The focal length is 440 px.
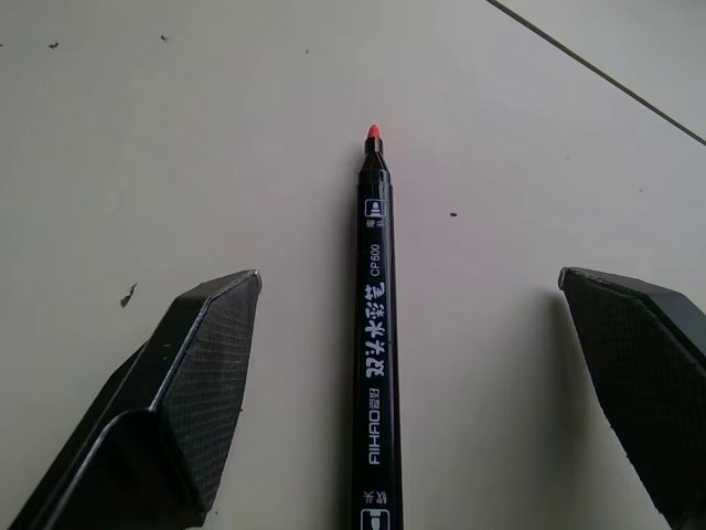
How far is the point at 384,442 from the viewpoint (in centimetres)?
8.2

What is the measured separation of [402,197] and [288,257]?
3.6 centimetres

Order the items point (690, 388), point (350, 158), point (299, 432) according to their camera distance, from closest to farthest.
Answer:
point (690, 388) → point (299, 432) → point (350, 158)

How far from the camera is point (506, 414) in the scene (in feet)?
0.305

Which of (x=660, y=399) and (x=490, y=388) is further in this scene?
(x=490, y=388)

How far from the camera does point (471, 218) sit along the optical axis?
0.119 metres

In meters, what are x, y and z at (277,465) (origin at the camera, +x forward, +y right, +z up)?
(0.086, -0.014, -0.040)

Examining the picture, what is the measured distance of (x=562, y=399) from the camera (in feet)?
0.313

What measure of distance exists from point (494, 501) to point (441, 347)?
3.2 cm

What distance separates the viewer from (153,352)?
0.206 feet

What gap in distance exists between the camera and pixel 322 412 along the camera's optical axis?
0.302ft

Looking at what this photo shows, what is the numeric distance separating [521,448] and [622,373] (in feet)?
0.086

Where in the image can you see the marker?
[375,330]

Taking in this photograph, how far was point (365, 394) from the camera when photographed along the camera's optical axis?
0.086 metres

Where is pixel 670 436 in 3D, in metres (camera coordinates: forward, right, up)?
(0.065, 0.049, -0.026)

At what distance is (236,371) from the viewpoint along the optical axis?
0.084m

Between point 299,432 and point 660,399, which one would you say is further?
point 299,432

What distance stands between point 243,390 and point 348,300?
0.032 metres
